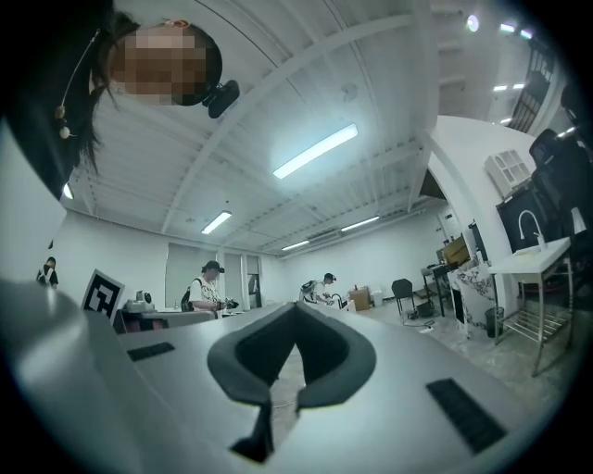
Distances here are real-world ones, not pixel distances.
The Euclidean distance from the point at [299, 185] to the point at [272, 129] measures 1.23 metres.
Seen from the camera, the point at [263, 127] lies at a depth of 1.43 metres.
Going straight from the point at [381, 202] to the point at [367, 211] covers 0.45 metres.
The straight-line distance between the point at [263, 127] and the point at [318, 264] is 4.62 metres.
Comparing the point at [318, 264] with the point at [367, 211], the object at greater depth is the point at [318, 264].
The point at [401, 219] lies at roughly 4.02 metres from the camera.
Of the point at [272, 129] and the point at [381, 202], the shallower in depth is the point at [272, 129].
